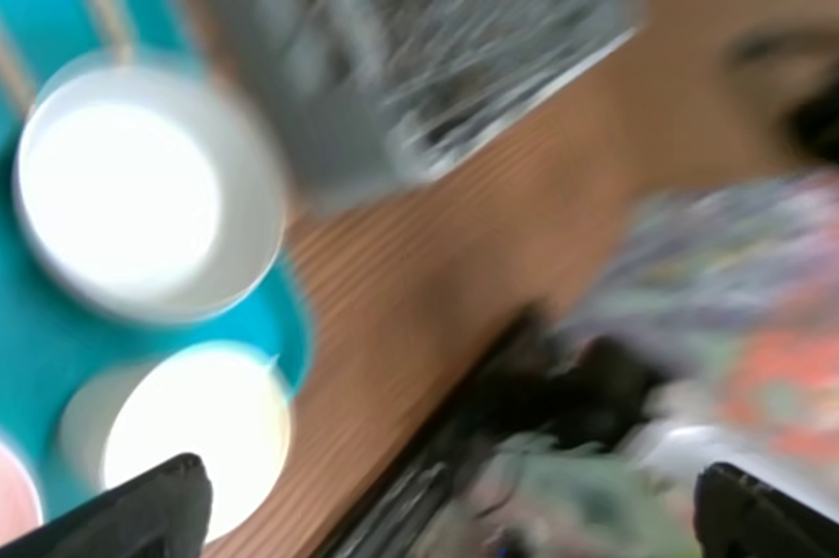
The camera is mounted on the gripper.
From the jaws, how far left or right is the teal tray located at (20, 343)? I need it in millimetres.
Just about 195 mm left.
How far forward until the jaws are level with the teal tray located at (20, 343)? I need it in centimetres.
Close to 13.1 cm.
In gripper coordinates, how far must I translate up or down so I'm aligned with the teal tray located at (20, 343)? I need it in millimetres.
It's 51 mm down.
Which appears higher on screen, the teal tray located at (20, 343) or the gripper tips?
The teal tray located at (20, 343) is higher in the shot.
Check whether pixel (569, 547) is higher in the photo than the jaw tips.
No.
